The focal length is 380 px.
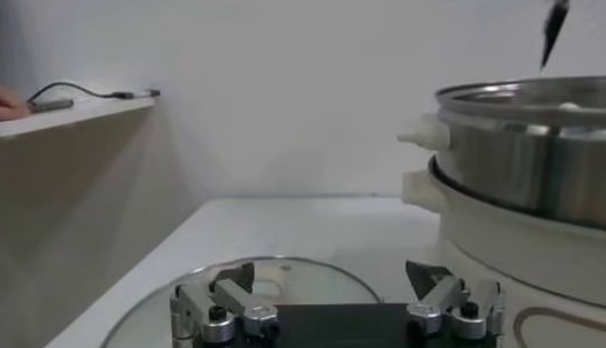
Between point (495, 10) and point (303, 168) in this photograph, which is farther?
point (303, 168)

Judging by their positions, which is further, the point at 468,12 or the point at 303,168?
the point at 303,168

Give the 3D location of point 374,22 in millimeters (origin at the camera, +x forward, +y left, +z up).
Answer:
(643, -122, 257)

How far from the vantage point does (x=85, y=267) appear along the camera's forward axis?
0.879 metres

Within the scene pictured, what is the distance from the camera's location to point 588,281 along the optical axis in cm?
24.3

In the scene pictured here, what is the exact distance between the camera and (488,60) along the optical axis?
2.069 feet

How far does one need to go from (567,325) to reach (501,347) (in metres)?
0.058

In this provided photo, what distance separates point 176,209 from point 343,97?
0.416 meters

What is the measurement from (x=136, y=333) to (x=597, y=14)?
0.783 meters

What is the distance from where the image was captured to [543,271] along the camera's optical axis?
26.2cm

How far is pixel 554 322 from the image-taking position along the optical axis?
0.261 m

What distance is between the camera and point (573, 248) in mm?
242

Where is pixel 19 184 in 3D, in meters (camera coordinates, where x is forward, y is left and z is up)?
(0.840, 0.624, -0.024)

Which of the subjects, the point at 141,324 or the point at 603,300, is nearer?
the point at 603,300

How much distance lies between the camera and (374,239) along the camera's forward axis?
555 millimetres

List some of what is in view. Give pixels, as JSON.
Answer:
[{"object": "glass lid", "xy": [143, 339]}]

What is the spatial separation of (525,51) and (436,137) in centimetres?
42.6

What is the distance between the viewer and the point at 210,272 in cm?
49.2
